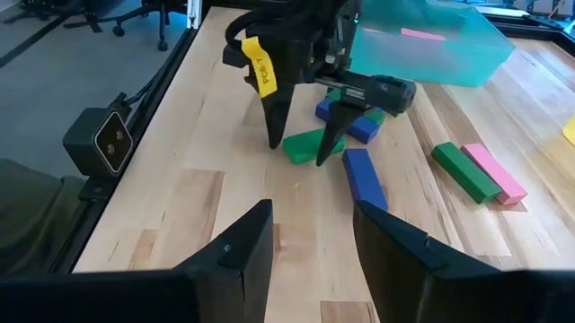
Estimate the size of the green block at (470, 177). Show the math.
Physical size ≈ 7.6 cm
Edge pixels: (438, 145), (492, 199)
Apparent size = √((492 − 438)² + (199 − 145)²) = 76 px
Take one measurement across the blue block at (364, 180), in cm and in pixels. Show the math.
Physical size ≈ 2.9 cm
Edge pixels: (350, 186), (376, 176)
Apparent size = √((376 − 350)² + (186 − 176)²) = 28 px
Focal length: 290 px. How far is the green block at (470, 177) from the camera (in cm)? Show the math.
Distance = focal length × physical size ÷ apparent size = 290 × 7.6 ÷ 76 = 29.0 cm
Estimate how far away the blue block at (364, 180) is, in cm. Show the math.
Distance = focal length × physical size ÷ apparent size = 290 × 2.9 ÷ 28 = 30.0 cm
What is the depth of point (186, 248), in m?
0.233
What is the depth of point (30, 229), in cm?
23.5
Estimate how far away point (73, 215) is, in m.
0.242
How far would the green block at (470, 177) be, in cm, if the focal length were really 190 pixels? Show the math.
Distance = focal length × physical size ÷ apparent size = 190 × 7.6 ÷ 76 = 19.0 cm
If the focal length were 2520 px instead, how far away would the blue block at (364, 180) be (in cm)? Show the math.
Distance = focal length × physical size ÷ apparent size = 2520 × 2.9 ÷ 28 = 261.0 cm
